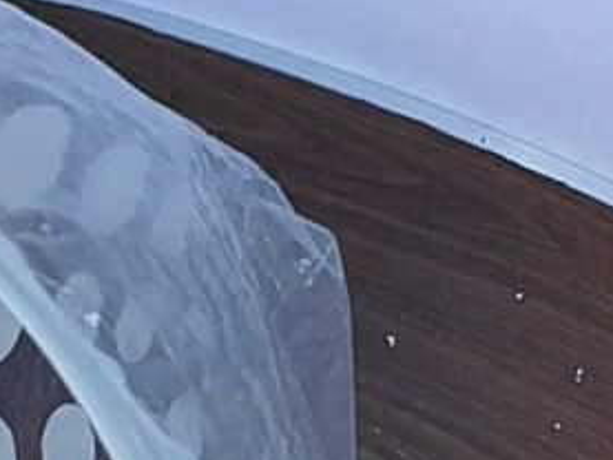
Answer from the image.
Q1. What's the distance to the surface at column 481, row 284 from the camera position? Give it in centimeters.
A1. About 44.1 centimetres

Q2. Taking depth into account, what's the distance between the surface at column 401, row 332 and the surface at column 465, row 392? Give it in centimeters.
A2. About 5.0 centimetres

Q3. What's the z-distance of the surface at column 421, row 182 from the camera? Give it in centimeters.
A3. About 48.1 centimetres

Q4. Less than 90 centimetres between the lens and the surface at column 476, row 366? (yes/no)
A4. Yes

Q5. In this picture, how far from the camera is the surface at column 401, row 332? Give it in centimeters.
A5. About 42.0 centimetres

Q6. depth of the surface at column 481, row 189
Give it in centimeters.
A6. About 48.1 centimetres

